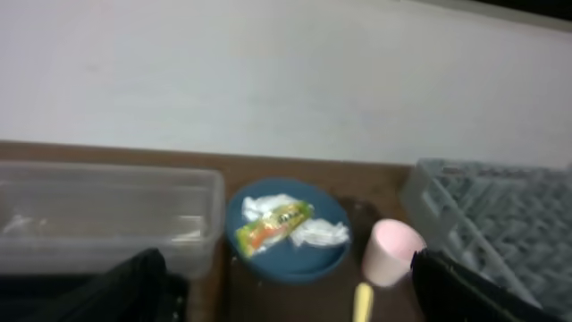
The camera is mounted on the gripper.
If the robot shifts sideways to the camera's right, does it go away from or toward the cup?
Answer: toward
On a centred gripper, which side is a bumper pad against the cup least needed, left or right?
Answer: left
